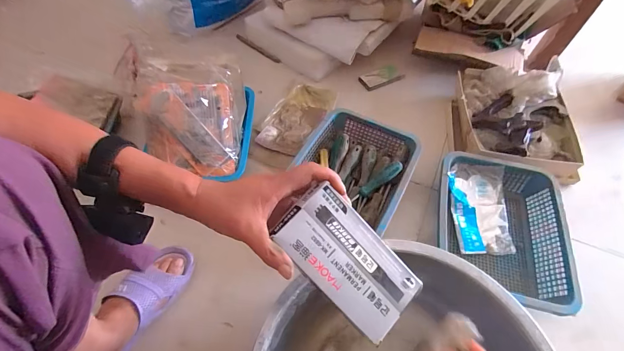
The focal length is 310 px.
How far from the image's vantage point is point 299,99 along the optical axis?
82.5 centimetres

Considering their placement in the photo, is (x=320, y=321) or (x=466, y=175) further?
(x=466, y=175)

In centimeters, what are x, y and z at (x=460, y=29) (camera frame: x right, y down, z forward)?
(40.0, -39.5, 83.6)

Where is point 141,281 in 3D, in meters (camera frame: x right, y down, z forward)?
(-0.291, 0.182, 0.531)

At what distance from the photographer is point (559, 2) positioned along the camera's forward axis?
2.477 ft

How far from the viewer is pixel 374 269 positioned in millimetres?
307

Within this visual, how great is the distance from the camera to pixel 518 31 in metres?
0.82

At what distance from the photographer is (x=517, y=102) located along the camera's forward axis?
72.9cm

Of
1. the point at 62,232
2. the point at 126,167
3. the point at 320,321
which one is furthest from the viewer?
the point at 320,321

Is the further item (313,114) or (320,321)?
(313,114)

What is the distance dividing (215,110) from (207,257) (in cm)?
29.8

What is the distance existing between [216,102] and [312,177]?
1.388 feet

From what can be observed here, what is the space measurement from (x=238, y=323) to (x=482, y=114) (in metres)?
0.68

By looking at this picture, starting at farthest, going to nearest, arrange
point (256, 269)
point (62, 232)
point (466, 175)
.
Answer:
point (466, 175), point (256, 269), point (62, 232)

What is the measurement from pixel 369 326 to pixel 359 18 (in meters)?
0.79

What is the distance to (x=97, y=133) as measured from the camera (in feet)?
0.99

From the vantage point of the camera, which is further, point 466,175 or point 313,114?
point 313,114

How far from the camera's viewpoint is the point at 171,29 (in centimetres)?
100.2

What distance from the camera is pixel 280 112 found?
0.80m

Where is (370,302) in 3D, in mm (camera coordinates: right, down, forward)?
(57, 124, 302)

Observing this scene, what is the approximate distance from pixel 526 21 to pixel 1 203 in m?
1.05

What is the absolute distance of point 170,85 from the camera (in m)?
0.64

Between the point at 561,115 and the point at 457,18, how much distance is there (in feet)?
1.14
